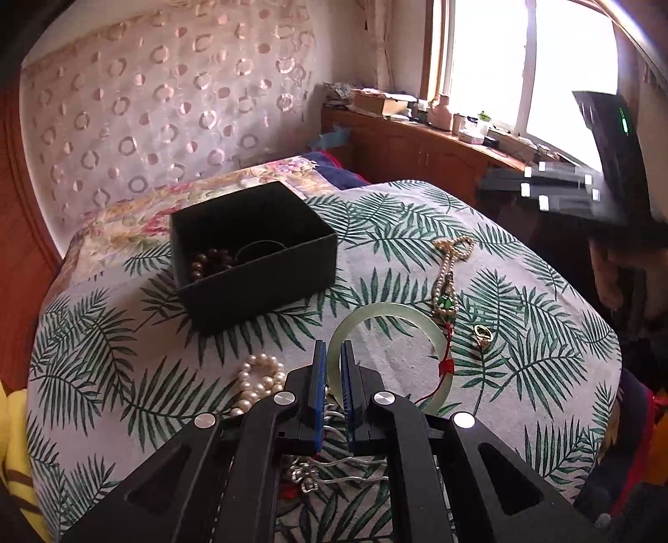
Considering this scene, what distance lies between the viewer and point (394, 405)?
0.243ft

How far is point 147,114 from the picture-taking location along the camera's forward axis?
113.3 centimetres

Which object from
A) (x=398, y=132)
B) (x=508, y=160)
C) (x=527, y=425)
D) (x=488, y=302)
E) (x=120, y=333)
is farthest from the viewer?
(x=398, y=132)

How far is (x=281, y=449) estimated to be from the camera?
6.5cm

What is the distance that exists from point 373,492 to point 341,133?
2.011 metres

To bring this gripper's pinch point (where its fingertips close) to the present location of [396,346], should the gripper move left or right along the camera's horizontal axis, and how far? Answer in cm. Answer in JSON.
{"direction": "right", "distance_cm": 5.0}

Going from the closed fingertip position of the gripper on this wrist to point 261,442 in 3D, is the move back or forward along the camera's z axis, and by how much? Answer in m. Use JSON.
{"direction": "back", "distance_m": 0.073}

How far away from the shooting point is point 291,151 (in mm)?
1975

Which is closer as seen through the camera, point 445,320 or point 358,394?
point 358,394

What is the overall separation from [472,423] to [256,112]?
2.166 meters

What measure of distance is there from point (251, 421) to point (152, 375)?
0.157 meters

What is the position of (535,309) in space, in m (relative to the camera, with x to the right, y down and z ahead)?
(0.230, 0.028, 0.225)

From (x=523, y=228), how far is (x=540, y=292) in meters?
1.085

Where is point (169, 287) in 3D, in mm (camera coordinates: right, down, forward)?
(-170, 3, 228)

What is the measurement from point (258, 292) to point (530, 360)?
0.249m

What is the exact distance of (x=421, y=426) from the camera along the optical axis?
64 mm

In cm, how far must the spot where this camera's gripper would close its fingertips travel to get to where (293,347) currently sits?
6.9

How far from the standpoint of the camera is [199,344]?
0.185 meters

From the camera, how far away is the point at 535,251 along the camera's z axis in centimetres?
62.7

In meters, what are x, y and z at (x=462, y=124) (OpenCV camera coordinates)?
(0.781, -0.969, 1.193)

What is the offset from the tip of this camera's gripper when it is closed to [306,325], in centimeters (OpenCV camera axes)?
(-2.2, -0.1, 7.6)

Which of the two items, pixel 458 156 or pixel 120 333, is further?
pixel 458 156

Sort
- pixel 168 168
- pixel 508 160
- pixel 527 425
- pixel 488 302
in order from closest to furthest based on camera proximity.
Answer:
pixel 527 425 → pixel 488 302 → pixel 508 160 → pixel 168 168

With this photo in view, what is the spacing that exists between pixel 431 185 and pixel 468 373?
372mm

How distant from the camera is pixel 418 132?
1273 mm

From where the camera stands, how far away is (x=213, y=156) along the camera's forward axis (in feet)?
5.445

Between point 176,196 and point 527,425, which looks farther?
point 176,196
